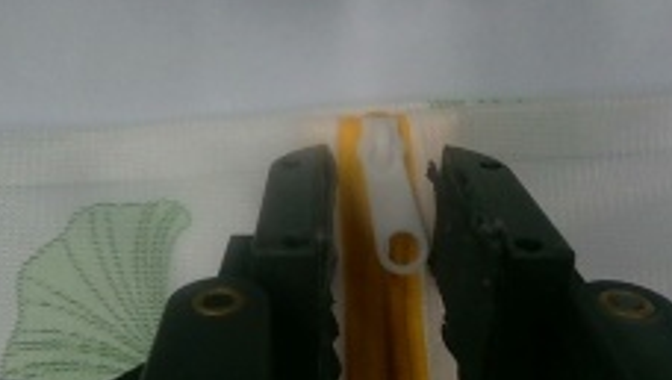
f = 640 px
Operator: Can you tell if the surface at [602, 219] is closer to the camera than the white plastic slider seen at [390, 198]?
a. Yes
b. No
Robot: b
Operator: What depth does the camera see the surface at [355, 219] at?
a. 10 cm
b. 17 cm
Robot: a
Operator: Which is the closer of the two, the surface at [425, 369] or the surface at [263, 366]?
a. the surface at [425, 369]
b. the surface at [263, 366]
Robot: b
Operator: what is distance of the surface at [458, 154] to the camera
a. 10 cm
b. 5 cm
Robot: a
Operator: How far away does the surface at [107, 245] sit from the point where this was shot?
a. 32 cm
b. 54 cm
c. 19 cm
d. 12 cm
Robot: d
